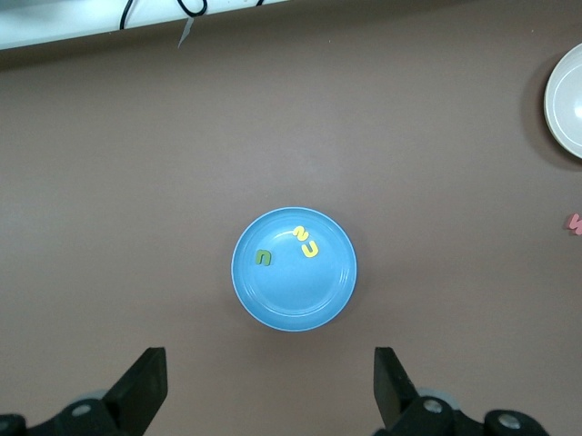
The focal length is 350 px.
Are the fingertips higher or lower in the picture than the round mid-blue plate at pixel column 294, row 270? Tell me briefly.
The fingertips are lower in the picture.

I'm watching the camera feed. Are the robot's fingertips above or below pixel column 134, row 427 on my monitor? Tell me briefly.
The robot's fingertips appear above pixel column 134, row 427 in the frame.

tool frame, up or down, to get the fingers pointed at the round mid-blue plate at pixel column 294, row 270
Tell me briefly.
You'd move down.

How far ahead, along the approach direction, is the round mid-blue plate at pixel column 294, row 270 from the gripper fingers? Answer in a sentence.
Counting only the direction the gripper points, the round mid-blue plate is ahead of the jaw tips by 40.6 centimeters.

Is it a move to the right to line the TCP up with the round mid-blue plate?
Yep

